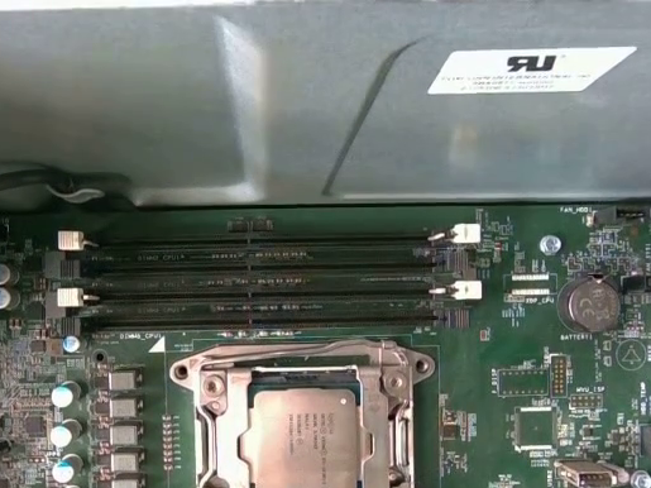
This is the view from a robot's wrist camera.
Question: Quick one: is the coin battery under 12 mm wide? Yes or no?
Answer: No

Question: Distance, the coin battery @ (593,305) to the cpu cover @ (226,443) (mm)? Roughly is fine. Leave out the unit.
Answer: 150

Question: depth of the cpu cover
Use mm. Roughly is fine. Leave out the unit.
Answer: 189

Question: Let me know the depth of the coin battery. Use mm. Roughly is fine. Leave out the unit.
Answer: 192

